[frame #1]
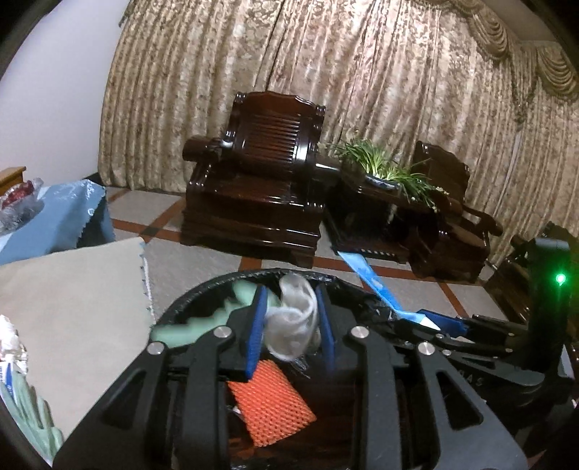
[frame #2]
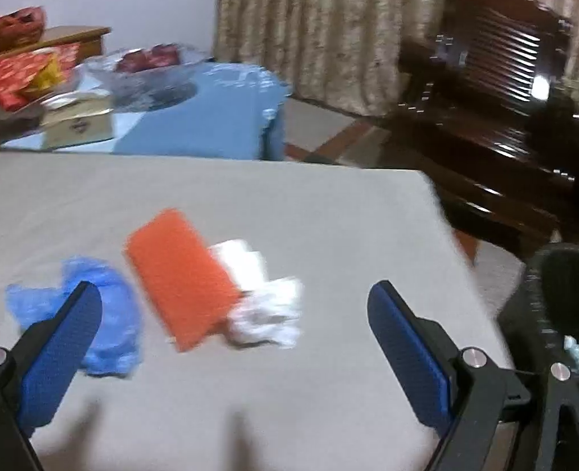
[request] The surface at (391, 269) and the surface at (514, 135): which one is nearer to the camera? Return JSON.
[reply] {"result": "surface at (391, 269)"}
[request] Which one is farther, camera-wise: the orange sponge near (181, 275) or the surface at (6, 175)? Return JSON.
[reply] {"result": "surface at (6, 175)"}
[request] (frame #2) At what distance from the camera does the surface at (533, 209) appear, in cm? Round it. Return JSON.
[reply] {"result_cm": 106}
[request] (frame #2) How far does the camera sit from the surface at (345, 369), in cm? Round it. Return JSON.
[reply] {"result_cm": 26}
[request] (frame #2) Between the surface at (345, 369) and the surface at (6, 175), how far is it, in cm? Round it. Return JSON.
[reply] {"result_cm": 51}
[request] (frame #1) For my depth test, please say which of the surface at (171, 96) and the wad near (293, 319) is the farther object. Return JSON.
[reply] {"result": "surface at (171, 96)"}
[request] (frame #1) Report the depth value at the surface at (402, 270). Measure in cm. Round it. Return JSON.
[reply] {"result_cm": 148}
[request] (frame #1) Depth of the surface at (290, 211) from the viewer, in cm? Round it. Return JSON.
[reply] {"result_cm": 115}
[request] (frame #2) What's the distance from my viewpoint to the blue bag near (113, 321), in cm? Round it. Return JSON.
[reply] {"result_cm": 22}
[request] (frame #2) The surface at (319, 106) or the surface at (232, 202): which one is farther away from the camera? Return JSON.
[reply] {"result": "surface at (319, 106)"}
